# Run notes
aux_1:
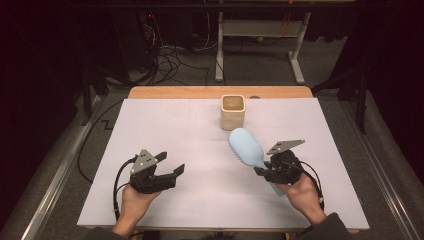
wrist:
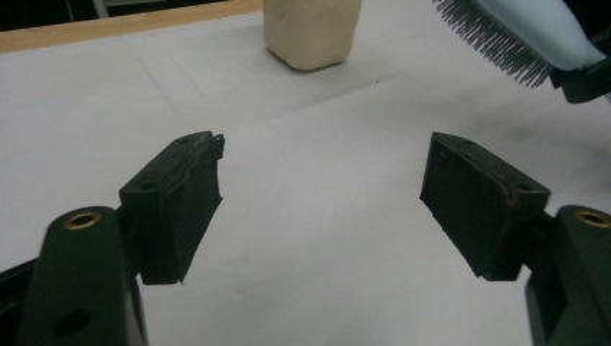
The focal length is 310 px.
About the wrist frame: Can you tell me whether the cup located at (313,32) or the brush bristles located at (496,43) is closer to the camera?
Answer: brush bristles
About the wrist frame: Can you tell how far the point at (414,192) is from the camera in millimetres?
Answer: 237
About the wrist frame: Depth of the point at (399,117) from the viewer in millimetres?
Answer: 301
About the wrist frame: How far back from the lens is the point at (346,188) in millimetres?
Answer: 233
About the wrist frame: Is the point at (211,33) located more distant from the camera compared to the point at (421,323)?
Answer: Yes.
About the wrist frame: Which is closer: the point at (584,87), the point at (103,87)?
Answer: point at (584,87)
